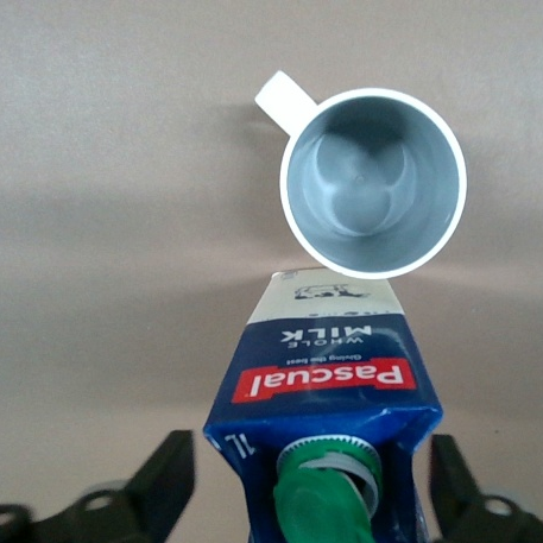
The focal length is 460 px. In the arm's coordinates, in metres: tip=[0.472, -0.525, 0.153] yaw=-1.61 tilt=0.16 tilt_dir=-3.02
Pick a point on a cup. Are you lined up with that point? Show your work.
Cup: pixel (373, 175)
Where the gripper would land: (312, 464)
Gap right in the picture ≈ 0.037 m
Gap up in the picture ≈ 0.100 m
Picture right, in the arm's axes = (cos(yaw), sin(yaw)) = (cos(-1.61), sin(-1.61)) = (-0.039, -0.999)
Picture up, in the arm's axes = (-sin(yaw), cos(yaw)) = (0.999, -0.039)
Move = gap right · picture right + gap up · picture up = 0.037 · (-0.039, -0.999) + 0.100 · (0.999, -0.039) = (0.098, -0.041) m
Target = tip + move = (0.472, -0.525) + (0.098, -0.041) = (0.570, -0.566) m
Distance to move = √(0.098² + (-0.041)²) = 0.106 m
Lined up (within 0.02 m)? 0.106 ≥ 0.02, so no
